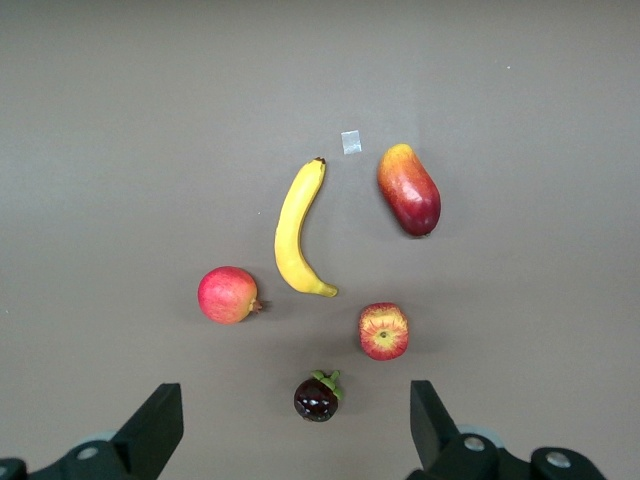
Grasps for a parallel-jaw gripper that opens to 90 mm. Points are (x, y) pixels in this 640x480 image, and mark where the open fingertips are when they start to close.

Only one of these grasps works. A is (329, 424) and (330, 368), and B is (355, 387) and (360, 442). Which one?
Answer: A

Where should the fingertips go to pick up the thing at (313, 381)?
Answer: [[288, 389], [346, 401]]

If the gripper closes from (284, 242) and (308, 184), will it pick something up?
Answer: No

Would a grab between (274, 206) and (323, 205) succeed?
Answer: Yes

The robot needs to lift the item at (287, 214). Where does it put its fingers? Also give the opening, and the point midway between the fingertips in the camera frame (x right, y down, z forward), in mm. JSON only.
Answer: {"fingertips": [[271, 233], [311, 229]], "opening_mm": 56, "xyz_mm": [-44, -18, 539]}

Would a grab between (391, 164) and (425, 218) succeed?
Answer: No

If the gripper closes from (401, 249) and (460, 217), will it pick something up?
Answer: No

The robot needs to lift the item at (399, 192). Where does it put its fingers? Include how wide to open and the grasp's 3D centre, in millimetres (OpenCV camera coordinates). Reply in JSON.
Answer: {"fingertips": [[380, 207], [437, 175]], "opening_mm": 84, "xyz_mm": [112, -69, 507]}

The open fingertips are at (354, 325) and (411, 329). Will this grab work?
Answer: Yes

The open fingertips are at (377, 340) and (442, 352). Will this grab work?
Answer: No

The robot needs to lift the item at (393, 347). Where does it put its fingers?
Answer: [[351, 329], [414, 328]]

